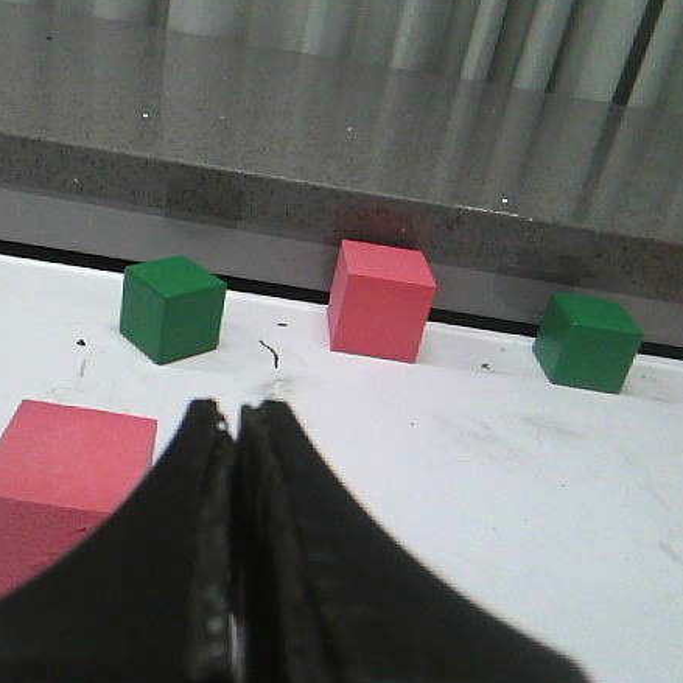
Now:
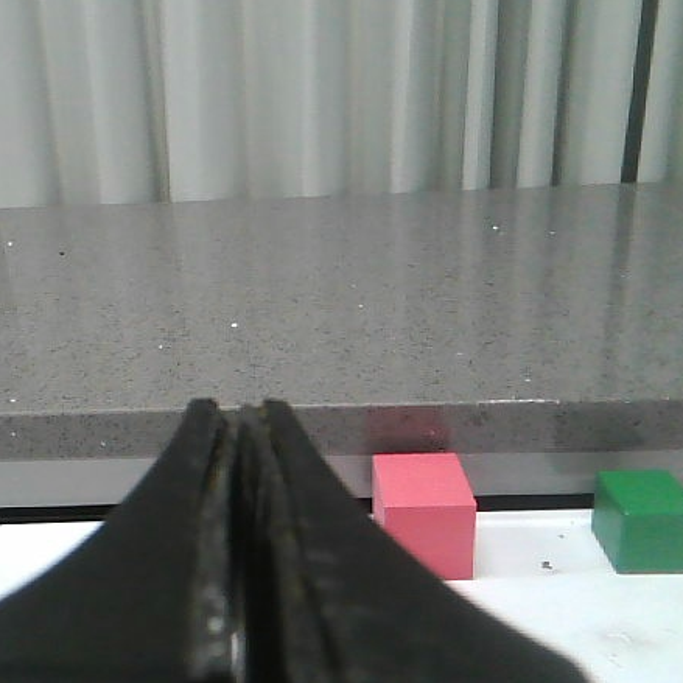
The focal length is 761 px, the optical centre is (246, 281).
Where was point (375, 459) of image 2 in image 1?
[344, 243]
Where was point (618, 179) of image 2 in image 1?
[609, 100]
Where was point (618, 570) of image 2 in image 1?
[552, 380]
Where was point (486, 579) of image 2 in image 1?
[427, 365]
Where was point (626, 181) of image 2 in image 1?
[617, 103]
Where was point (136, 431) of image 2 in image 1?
[111, 173]
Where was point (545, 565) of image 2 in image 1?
[484, 366]
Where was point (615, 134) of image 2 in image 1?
[619, 50]
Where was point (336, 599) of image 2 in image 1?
on the gripper
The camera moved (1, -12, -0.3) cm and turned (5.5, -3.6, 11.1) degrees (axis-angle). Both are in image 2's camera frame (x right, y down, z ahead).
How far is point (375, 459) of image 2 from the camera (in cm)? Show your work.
In image 1: (344, 243)
Lens distortion: small
With the camera's turn undone = (344, 243) rotated by (-5.5, 3.6, -11.1) degrees = (390, 293)
Parallax in y = 293 - 459 = -166 px
Pixels from centre = 293 - 281 = 12 px
Depth = (focal length * move down - pixels from centre * move ahead) / parallax = (761 * (-12) - 12 * (-0.3)) / (-166) = (-9132 - (-3.6)) / (-166) = -9128.4 / (-166) = 55.0 cm
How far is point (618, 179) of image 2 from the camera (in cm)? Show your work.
In image 1: (609, 100)
Lens distortion: small
With the camera's turn undone = (609, 100) rotated by (-5.5, 3.6, -11.1) degrees = (625, 100)
Parallax in y = 100 - 179 = -79 px
Pixels from centre = 100 - 281 = -181 px
Depth = (focal length * move down - pixels from centre * move ahead) / parallax = (761 * (-12) - (-181) * (-0.3)) / (-79) = (-9132 - 54.3) / (-79) = -9186.3 / (-79) = 116.3 cm
